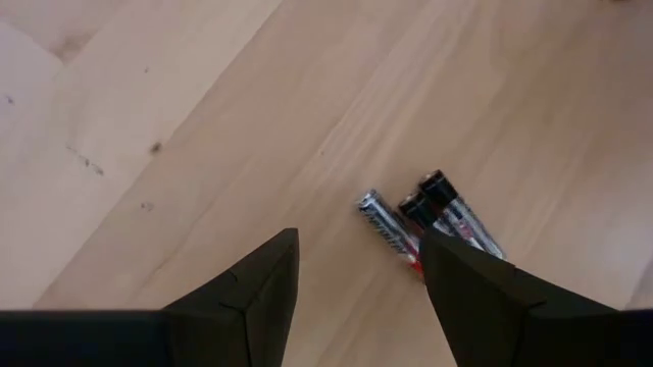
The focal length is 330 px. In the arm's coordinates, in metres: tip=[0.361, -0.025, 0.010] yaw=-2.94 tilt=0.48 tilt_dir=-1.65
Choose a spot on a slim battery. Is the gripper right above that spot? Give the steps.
Slim battery: pixel (415, 208)
Going straight down, the gripper lands at: (349, 241)
Gap right in the image: about 0.024 m
Gap up in the image: about 0.011 m
Image right, in the arm's axes = (cos(yaw), sin(yaw)) = (cos(-2.94), sin(-2.94)) = (-0.980, -0.200)
Image up, in the arm's axes = (-sin(yaw), cos(yaw)) = (0.200, -0.980)
Move = gap right * image right + gap up * image up = 0.024 * (-0.980, -0.200) + 0.011 * (0.200, -0.980) = (-0.021, -0.016) m
New position = tip + move = (0.361, -0.025) + (-0.021, -0.016) = (0.340, -0.041) m
Length of the move = sqrt((-0.021)^2 + (-0.016)^2) = 0.026 m
Lined up (within 0.02 m)? 0.026 >= 0.02, so no
